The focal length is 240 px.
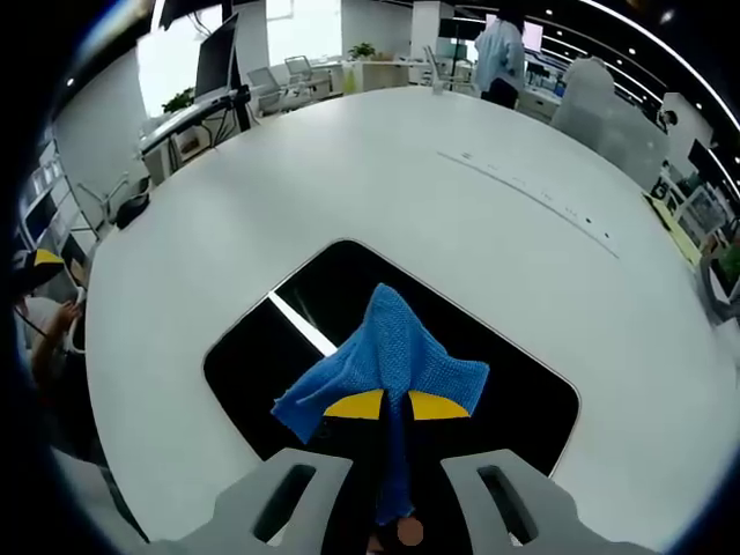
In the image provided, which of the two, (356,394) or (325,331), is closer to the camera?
(356,394)

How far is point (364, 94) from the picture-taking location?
61.4 cm

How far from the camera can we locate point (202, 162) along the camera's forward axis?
1.186 ft

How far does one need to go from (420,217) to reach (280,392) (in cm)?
19.0

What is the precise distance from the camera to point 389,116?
438 mm

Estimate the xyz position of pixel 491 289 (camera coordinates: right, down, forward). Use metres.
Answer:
(0.086, 0.006, 0.179)

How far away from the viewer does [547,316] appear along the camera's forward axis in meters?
0.164

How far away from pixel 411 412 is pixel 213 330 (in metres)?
0.160

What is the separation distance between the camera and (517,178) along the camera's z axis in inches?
11.33

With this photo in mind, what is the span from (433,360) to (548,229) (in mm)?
219

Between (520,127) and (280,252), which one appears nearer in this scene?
(280,252)

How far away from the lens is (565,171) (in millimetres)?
334

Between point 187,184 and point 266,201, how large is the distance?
0.240 metres

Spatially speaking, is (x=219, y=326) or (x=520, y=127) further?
(x=520, y=127)

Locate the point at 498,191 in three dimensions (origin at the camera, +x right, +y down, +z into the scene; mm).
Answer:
(143, -112, 263)

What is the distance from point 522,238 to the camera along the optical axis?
214mm

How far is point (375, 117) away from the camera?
16.99 inches

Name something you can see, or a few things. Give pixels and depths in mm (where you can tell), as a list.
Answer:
- cleaning cloth (387, 359): 114 mm
- dark mirror (278, 347)
